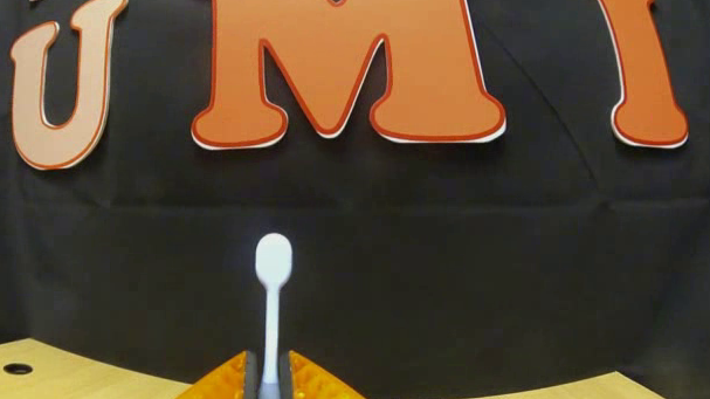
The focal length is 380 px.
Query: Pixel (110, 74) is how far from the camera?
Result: I'd say 40.4 centimetres.
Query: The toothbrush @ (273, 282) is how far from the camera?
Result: I'd say 13.8 centimetres.
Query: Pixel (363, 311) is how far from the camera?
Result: I'd say 42.5 centimetres.
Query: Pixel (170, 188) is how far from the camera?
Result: I'd say 42.1 centimetres.
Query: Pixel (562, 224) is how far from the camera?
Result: I'd say 39.2 centimetres.
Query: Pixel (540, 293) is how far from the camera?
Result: I'd say 40.5 centimetres.
